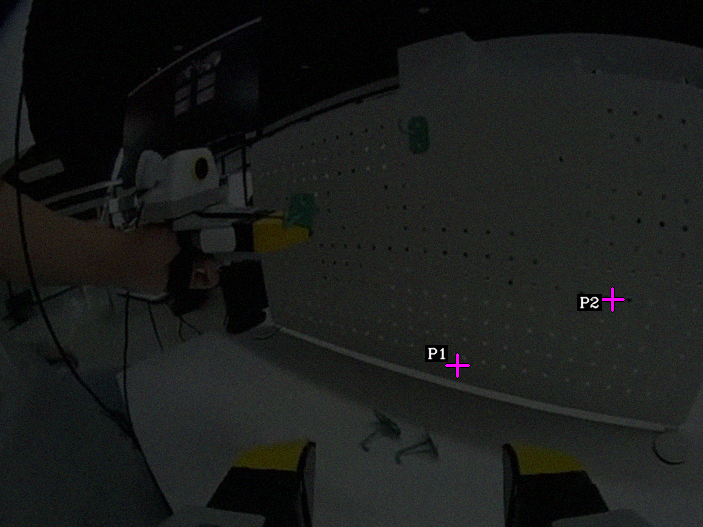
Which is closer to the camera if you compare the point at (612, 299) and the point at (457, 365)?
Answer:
the point at (612, 299)
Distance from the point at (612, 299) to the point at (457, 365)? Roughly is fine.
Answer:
21 cm
